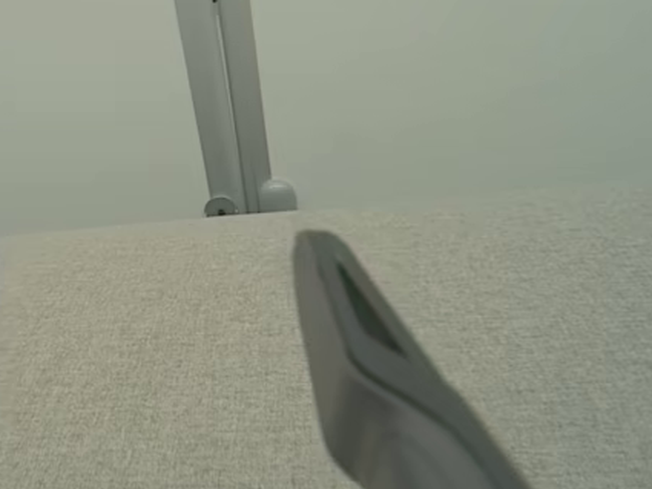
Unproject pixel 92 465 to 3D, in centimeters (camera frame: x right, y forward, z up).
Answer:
(-9.2, 29.9, -9.0)

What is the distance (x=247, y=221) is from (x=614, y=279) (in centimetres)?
20.9

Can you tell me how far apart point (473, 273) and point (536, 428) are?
111mm

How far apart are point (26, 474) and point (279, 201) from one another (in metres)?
0.565

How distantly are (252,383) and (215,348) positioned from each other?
32mm

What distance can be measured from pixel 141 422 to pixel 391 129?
0.549 meters

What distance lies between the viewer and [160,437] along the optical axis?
1.020 feet

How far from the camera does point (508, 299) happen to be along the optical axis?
0.391 metres

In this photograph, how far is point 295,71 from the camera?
0.779 metres

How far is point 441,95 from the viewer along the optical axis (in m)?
0.797

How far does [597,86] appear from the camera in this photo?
2.612 feet

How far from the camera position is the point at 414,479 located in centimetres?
8.1

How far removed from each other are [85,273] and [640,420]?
0.283m

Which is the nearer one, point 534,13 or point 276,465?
point 276,465

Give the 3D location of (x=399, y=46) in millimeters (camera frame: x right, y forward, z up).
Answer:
(69, 771, 192)

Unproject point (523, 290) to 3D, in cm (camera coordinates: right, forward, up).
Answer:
(9.0, 39.8, -2.1)

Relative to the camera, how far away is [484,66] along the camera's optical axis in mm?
783

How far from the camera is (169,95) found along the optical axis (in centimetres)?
77.7

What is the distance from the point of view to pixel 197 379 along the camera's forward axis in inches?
13.46

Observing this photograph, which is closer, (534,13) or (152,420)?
(152,420)
